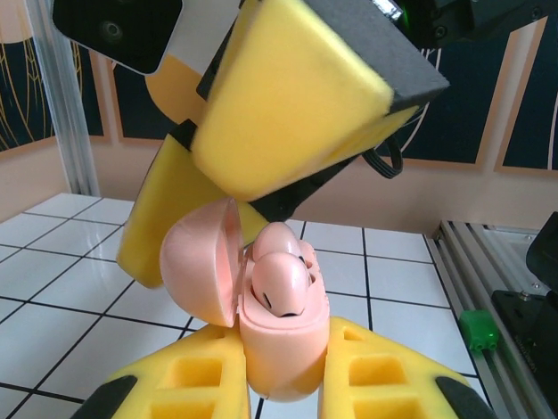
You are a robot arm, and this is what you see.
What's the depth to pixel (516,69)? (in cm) 53.6cm.
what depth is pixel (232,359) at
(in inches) 2.7in.
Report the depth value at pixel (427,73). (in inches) 3.5in.
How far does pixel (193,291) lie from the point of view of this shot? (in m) 0.071m.
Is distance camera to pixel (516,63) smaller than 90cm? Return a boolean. True
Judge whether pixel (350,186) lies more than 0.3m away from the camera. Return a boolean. True
